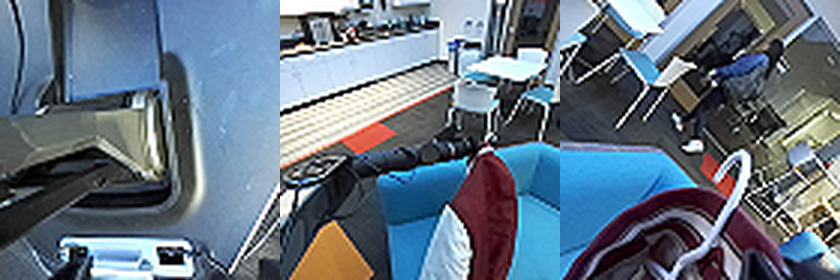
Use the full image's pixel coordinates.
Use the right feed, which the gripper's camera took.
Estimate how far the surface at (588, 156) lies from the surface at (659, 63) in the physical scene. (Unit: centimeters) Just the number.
322.1

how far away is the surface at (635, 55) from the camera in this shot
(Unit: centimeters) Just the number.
223.0

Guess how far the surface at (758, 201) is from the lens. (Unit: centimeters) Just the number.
339.5

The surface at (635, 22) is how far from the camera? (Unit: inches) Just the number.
73.5

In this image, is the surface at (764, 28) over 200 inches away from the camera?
no

